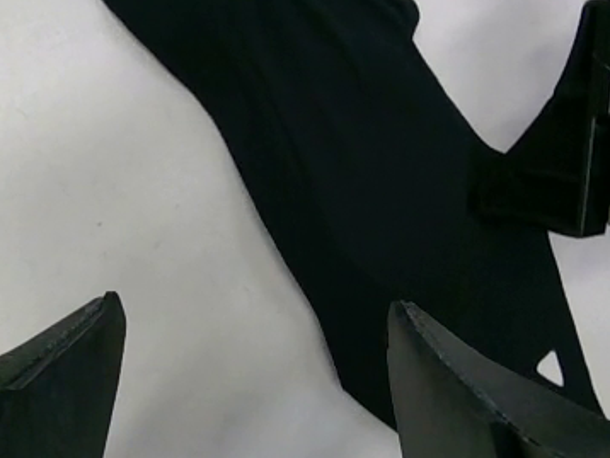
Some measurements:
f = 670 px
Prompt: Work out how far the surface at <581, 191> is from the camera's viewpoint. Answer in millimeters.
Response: 284 millimeters.

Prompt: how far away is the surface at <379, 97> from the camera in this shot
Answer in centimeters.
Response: 37.0 centimeters.

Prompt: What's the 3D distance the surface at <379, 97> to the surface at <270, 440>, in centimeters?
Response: 19.1 centimeters.

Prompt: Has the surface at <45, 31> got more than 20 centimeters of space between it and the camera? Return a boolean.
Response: True

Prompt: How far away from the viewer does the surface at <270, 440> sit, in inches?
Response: 11.4 inches.

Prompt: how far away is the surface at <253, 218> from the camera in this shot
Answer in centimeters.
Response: 32.1 centimeters.

